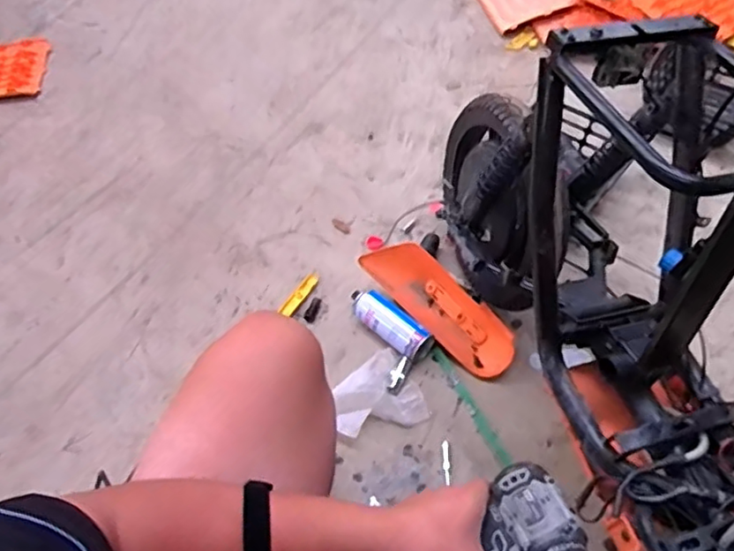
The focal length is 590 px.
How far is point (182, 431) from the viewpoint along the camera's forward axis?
535mm

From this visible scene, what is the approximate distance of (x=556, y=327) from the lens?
2.706 ft

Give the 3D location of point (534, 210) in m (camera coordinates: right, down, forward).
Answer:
(0.216, -0.084, 0.777)

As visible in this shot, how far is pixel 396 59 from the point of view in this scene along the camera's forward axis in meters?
1.888

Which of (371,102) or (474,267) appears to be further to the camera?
(371,102)

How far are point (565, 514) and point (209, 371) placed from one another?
0.343 metres

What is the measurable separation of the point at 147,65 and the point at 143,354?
38.14 inches

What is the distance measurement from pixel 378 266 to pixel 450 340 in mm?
207

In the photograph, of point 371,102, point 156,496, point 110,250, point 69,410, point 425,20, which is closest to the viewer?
point 156,496

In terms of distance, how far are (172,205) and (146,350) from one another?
0.465 metres

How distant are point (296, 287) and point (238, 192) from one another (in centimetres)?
34.8

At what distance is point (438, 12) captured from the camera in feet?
6.640

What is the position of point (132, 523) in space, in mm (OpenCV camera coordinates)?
(-168, 178, 423)

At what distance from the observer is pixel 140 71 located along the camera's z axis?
1.714m

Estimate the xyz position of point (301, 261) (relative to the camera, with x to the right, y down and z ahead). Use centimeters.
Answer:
(-14.6, -3.1, 131.5)

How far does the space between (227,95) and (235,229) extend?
50.6 centimetres

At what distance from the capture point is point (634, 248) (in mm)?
1337

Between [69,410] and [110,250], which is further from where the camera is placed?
[110,250]

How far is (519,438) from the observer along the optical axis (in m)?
1.056

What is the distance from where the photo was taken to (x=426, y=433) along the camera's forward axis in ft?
3.568

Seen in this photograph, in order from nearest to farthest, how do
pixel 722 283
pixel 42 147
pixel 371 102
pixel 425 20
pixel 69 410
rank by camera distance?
pixel 722 283, pixel 69 410, pixel 42 147, pixel 371 102, pixel 425 20

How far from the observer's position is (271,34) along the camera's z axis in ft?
6.416

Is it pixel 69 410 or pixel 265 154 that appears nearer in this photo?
pixel 69 410
